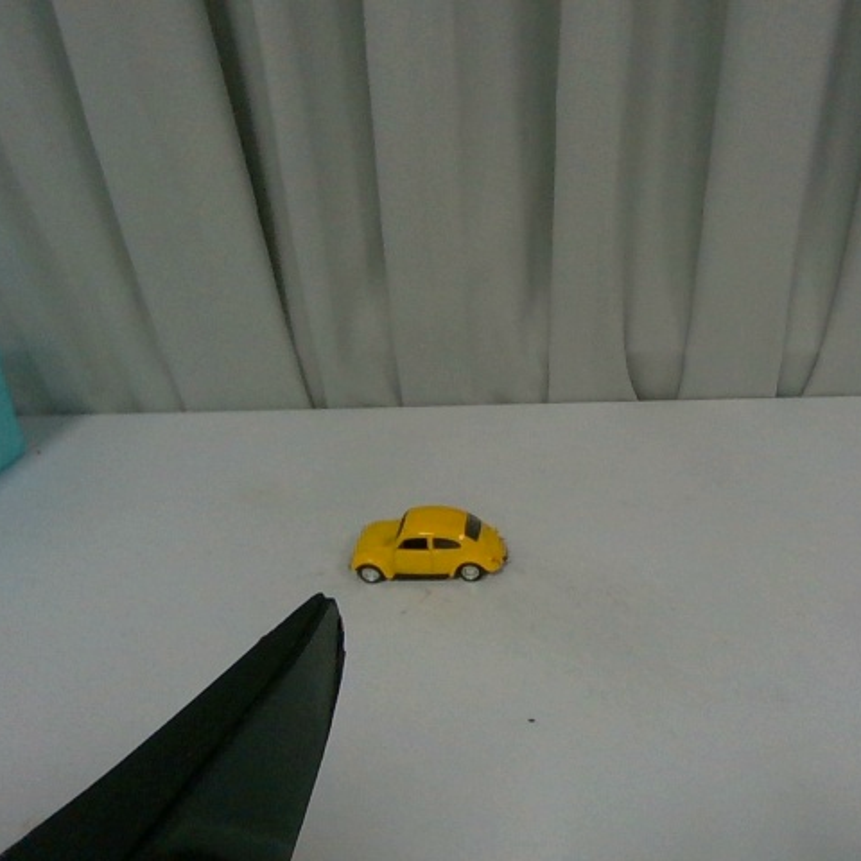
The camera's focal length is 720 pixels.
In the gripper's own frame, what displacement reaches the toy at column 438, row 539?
Left by 74 mm / down by 212 mm / forward by 285 mm

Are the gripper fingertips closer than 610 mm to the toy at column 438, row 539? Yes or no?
Yes

